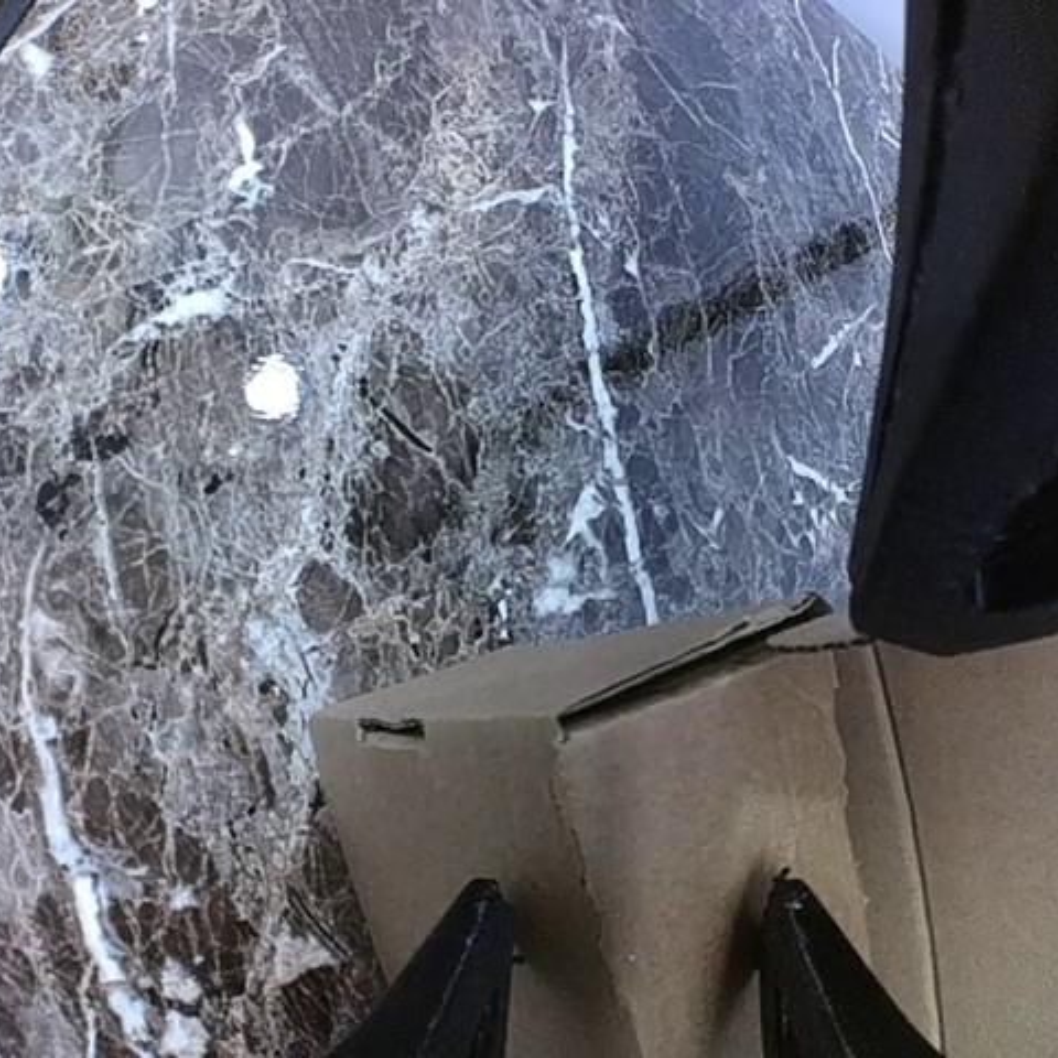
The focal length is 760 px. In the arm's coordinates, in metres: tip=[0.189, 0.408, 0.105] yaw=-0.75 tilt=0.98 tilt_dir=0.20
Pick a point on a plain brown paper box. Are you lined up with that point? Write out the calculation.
Plain brown paper box: at (1003, 816)
Spot straight below the gripper: (636, 914)
Gap right in the picture ≈ 0.055 m
Gap up in the picture ≈ 0.009 m
Picture right, in the arm's axes = (cos(yaw), sin(yaw)) = (cos(-0.75), sin(-0.75)) = (0.732, -0.682)
Picture up, in the arm's axes = (-sin(yaw), cos(yaw)) = (0.682, 0.732)
Move = gap right · picture right + gap up · picture up = 0.055 · (0.732, -0.682) + 0.009 · (0.682, 0.732) = (0.046, -0.031) m
New position = tip + move = (0.189, 0.408) + (0.046, -0.031) = (0.235, 0.377) m
Distance to move = √(0.046² + (-0.031)²) = 0.055 m
Lined up (within 0.02 m)? 0.055 ≥ 0.02, so no
